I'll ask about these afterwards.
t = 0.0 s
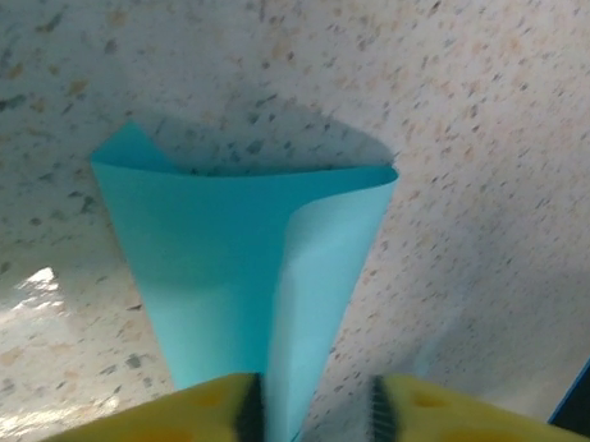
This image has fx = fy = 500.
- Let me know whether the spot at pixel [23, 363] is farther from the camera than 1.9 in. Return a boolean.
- true
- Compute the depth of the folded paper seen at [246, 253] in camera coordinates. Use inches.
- 4.7 in
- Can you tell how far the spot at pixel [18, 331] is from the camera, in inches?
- 3.8 in
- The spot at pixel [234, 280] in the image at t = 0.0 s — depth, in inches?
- 4.8 in
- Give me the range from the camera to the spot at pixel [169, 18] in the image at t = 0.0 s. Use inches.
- 3.4 in
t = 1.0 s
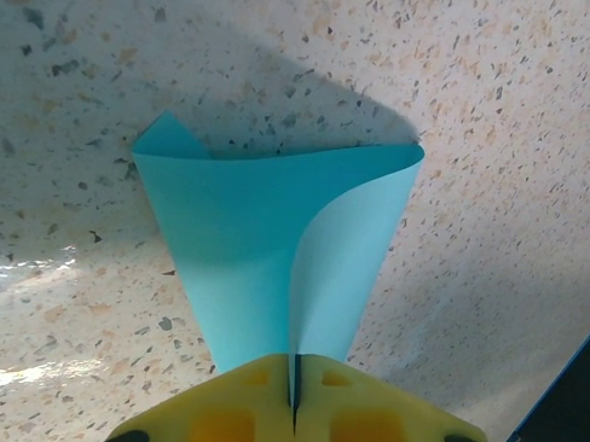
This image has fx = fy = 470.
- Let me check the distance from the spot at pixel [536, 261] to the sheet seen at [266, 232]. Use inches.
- 8.6 in
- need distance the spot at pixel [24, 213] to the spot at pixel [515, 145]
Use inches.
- 6.5 in
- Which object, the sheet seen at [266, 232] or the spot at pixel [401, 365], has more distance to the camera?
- the spot at pixel [401, 365]
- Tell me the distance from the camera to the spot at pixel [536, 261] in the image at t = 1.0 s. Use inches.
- 10.8 in
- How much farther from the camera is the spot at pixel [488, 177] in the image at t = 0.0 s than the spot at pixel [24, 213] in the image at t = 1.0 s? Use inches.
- 4.2 in
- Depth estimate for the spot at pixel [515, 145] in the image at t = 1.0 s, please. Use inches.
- 7.1 in
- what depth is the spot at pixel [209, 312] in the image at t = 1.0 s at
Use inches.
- 4.7 in
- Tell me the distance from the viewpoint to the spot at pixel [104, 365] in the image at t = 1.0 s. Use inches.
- 4.4 in
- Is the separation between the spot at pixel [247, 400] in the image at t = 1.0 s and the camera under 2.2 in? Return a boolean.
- false
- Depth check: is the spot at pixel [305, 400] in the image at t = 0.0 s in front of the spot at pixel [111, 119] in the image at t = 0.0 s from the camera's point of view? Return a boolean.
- false
